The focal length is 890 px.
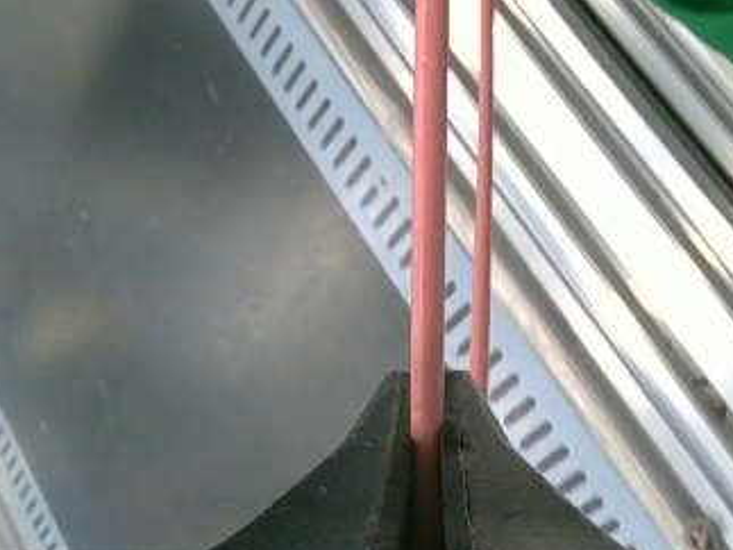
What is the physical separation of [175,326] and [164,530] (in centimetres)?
12.6

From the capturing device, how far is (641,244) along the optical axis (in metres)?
0.300

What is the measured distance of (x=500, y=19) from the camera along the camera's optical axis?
1.059ft

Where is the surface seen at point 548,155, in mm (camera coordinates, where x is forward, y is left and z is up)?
(320, -66, 43)

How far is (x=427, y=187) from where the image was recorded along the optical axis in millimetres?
115

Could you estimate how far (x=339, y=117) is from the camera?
384mm

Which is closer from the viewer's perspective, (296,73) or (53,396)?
(296,73)

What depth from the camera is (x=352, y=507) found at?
0.088 metres

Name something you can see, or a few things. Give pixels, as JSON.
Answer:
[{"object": "pink hanger", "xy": [434, 48]}]

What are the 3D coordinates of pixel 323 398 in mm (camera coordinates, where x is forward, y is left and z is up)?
(417, 19, -57)

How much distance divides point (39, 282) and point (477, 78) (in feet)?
1.164

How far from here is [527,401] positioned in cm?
33.7

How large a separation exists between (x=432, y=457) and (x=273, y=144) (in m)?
0.323

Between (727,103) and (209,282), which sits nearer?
(727,103)

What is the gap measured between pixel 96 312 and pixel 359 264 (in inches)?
8.41

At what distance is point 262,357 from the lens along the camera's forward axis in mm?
442

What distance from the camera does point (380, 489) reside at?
93 mm

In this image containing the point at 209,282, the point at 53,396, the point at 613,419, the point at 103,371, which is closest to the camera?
the point at 613,419
